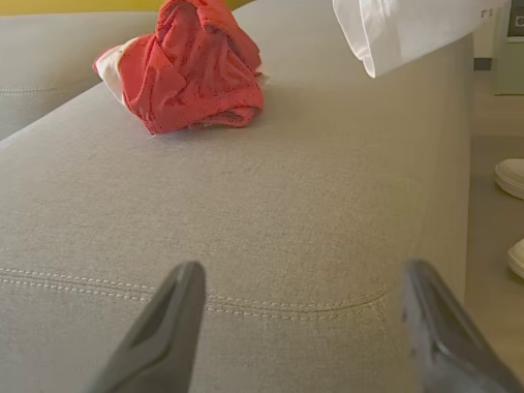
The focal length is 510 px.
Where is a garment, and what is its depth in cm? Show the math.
Location: (180, 73)
Edge pixels: (140, 118), (243, 32)
Size in the image = sqrt((243 - 140)^2 + (118 - 32)^2) = 134 px
True size ≈ 12.6 cm
Distance from the camera = focal length * true size / size in the image = 510 * 12.6 / 134 = 48.0 cm
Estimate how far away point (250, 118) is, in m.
0.507
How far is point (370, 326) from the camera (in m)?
0.347
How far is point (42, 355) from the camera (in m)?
0.406
